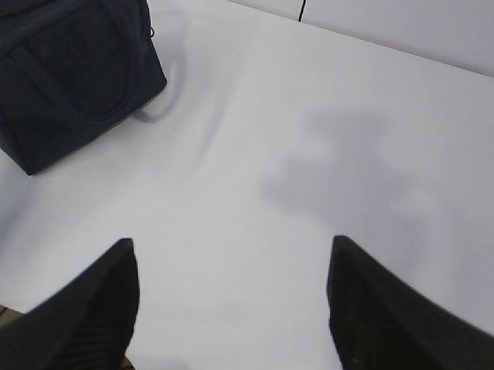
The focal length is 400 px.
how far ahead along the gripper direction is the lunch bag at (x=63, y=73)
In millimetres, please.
345mm
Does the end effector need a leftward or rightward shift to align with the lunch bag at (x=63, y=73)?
Left
